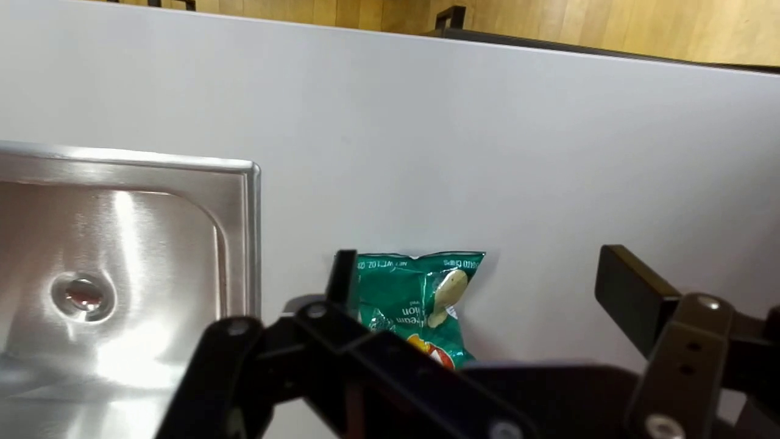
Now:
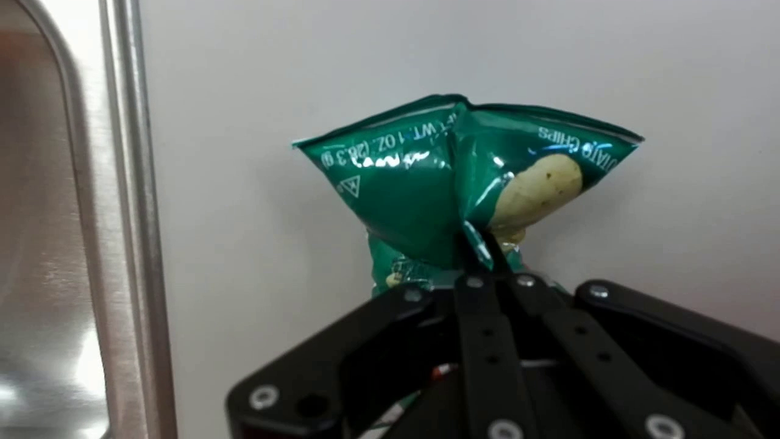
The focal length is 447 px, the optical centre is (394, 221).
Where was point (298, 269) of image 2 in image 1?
hidden
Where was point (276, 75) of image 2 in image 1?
[321, 242]
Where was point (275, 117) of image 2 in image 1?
[320, 260]
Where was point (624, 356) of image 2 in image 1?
on the gripper
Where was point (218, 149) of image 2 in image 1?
[292, 273]
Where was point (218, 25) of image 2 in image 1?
[295, 221]
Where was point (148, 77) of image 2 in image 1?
[261, 242]
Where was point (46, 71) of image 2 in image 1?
[211, 237]
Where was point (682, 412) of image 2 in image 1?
on the gripper
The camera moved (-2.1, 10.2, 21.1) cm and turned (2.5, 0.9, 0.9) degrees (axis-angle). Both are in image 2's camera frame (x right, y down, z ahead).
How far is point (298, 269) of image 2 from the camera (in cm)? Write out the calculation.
In image 1: hidden, so can't triangulate
Depth by eye ≈ 22.5 cm
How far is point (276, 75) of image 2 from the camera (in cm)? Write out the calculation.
In image 1: (321, 242)
Lens distortion: small
Corrected for the turn = (321, 242) rotated by (-2.5, -0.9, -0.9) degrees = (314, 263)
Disparity in y = 263 − 75 = 188 px
Pixels from centre = 263 − 221 = 42 px
Depth = (focal length × move down − pixels from centre × move ahead) / disparity = (447 × 10.2 − 42 × 21.1) / 188 = (4559.4 − 886.2) / 188 = 3673.2 / 188 = 19.5 cm
